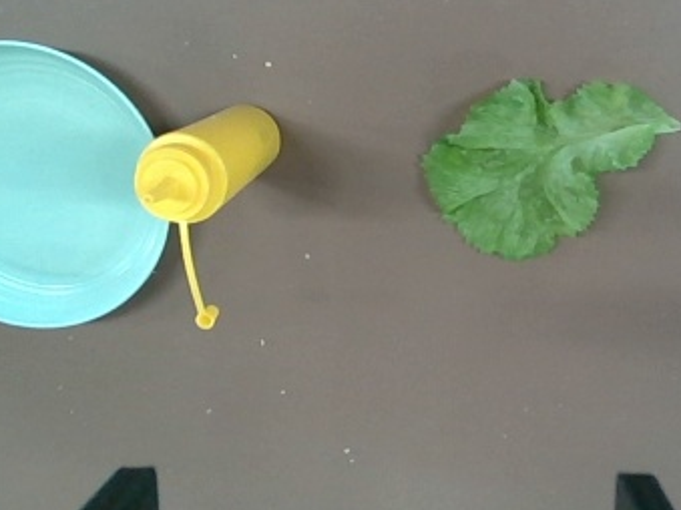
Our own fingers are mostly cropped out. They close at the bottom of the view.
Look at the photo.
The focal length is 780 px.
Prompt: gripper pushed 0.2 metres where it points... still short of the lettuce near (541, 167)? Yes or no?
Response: yes

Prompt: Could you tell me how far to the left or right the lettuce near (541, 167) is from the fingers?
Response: It comes to 8 centimetres to the right.

